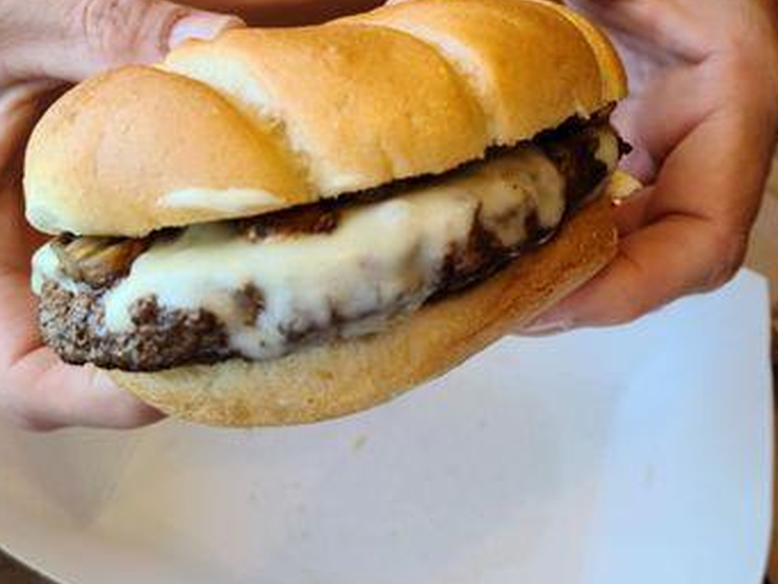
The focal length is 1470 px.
Q: Any idea how far the beef patty at 213,334 is from the burger at 322,204?
A: Somewhere around 3.3 centimeters.
Q: The bottom bun at 391,347 is how far from the golden brown bun crust at 313,112?
A: About 5.6 centimeters.
Q: How long would the beef patty at 213,334 be if I held it up to a ruler?
A: Roughly 11.7 centimeters at its longest.
Q: Depth to the bottom bun at 391,347, please.
A: Around 30.6 centimeters.
